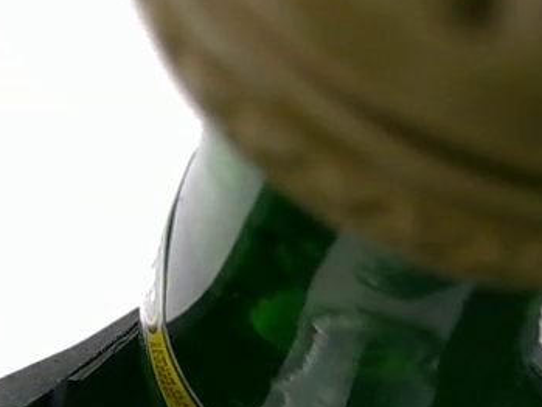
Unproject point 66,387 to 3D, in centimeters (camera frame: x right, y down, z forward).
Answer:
(-3.1, 2.8, 9.4)

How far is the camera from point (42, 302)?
0.205m

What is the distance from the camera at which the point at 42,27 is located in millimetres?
235

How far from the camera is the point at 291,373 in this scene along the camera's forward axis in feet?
0.236

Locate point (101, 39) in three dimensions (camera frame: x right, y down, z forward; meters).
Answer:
(-0.060, -0.059, 0.233)

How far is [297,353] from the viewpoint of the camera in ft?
0.235

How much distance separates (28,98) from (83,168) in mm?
33

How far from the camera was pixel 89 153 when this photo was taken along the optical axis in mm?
220

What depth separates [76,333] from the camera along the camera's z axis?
201 mm

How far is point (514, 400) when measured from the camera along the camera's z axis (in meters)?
0.104

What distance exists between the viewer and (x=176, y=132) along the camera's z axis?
0.725ft

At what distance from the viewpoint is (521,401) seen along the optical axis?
99 mm

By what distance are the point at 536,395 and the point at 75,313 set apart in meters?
0.154

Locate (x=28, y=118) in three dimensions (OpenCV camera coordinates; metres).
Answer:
(-0.083, -0.029, 0.224)

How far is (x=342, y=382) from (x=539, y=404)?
1.51 inches
